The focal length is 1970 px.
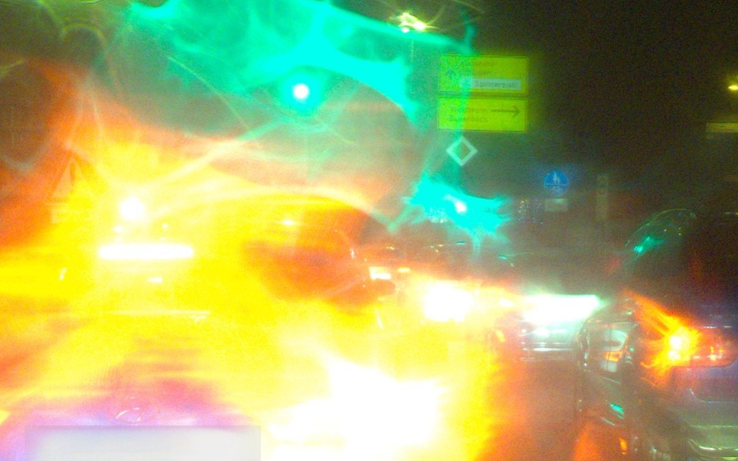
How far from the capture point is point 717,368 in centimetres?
1067

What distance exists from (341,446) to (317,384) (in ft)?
0.64

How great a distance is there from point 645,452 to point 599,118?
117 feet

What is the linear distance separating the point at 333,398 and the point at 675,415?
5.44 m

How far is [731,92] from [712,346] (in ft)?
125

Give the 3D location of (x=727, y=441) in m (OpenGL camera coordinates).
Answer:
(1.93, -1.13, -10.62)

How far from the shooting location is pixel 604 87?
4570cm

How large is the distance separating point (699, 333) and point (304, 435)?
552cm

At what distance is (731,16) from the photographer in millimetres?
48903

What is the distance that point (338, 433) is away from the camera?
18.2ft

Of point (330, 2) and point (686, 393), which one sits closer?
point (686, 393)

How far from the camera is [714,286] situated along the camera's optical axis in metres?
10.6

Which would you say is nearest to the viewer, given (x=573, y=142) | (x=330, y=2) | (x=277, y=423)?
(x=277, y=423)

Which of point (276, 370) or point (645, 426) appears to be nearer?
point (276, 370)

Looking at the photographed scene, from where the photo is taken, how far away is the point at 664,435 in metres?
10.7

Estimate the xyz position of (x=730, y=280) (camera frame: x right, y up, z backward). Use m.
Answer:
(1.96, -0.27, -10.70)

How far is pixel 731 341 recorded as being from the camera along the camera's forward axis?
1069 centimetres

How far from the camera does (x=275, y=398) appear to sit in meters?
5.49

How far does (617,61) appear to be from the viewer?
4572cm

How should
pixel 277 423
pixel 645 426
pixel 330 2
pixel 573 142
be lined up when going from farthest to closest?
pixel 330 2 > pixel 573 142 > pixel 645 426 > pixel 277 423

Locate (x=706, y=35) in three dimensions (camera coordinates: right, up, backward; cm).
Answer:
(775, 445, -4551)

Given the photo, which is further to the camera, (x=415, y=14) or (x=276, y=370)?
(x=415, y=14)

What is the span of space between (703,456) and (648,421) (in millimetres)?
350
